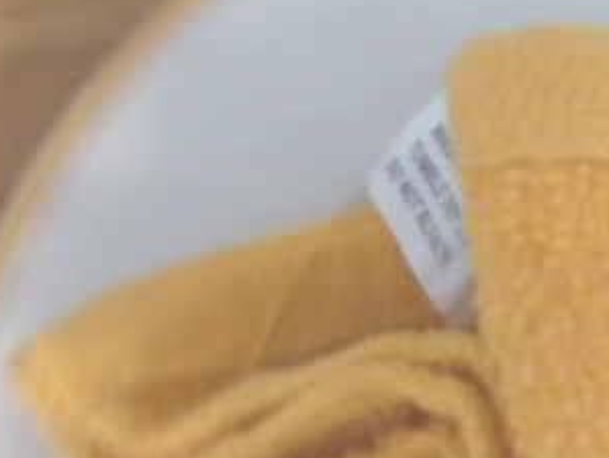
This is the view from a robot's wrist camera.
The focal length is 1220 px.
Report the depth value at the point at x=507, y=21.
8.2 in.
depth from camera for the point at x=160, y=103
8.1 in.
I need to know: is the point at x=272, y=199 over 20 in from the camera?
No.
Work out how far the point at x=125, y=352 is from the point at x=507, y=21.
3.3 in.
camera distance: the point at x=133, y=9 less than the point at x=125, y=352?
No.
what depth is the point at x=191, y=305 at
7.4 in.
